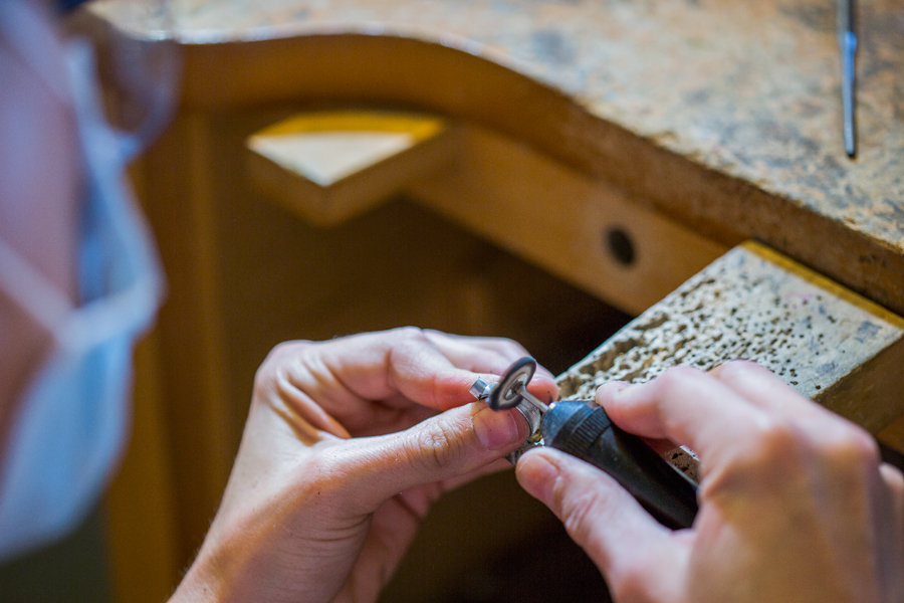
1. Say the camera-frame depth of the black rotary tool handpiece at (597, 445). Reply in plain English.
I'd say 41.3 centimeters.
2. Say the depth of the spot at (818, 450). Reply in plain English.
I'd say 35.4 centimeters.
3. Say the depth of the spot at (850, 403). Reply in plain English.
I'd say 47.7 centimeters.
